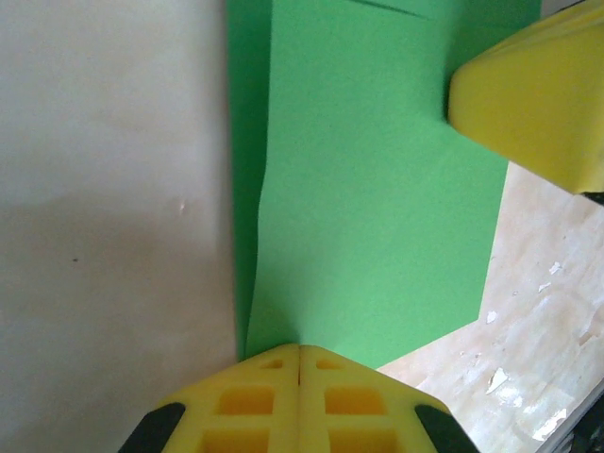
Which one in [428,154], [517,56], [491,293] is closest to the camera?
[517,56]

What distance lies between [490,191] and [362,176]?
0.055m

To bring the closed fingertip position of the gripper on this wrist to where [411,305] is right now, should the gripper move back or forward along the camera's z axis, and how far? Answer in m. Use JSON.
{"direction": "forward", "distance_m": 0.019}

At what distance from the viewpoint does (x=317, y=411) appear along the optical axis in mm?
62

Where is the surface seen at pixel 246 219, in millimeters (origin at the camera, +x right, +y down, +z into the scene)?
(-10, -2, 76)

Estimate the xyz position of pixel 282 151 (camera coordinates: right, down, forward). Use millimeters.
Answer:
(-3, -16, 75)

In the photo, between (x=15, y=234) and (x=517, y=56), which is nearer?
(x=15, y=234)

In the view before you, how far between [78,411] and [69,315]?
0.80 inches

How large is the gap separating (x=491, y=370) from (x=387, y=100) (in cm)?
13.6

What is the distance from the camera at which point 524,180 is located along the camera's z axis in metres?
0.130

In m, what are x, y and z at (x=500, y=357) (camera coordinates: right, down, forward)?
(0.090, 0.056, 0.162)

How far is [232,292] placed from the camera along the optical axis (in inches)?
3.11

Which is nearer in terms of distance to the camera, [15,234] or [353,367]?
[15,234]

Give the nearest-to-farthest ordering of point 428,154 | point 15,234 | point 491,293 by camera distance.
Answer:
point 15,234 < point 428,154 < point 491,293

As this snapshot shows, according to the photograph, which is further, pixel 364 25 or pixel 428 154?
pixel 428 154

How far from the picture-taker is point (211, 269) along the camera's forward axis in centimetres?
7.5

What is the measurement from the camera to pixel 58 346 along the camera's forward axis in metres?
0.063

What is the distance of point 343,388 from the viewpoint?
71 mm

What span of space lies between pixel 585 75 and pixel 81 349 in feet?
0.337

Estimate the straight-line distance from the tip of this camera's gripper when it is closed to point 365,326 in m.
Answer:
0.022

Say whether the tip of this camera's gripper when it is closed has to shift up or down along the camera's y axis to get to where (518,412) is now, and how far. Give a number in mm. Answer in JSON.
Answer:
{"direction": "down", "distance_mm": 63}

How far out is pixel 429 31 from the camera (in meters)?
0.086

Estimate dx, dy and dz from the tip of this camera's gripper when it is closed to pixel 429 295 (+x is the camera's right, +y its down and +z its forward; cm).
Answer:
(4.1, -1.4, 2.2)

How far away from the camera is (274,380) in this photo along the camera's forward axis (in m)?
0.072

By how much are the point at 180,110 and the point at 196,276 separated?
0.102 ft

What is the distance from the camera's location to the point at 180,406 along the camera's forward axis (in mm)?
63

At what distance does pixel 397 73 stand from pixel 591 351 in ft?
0.823
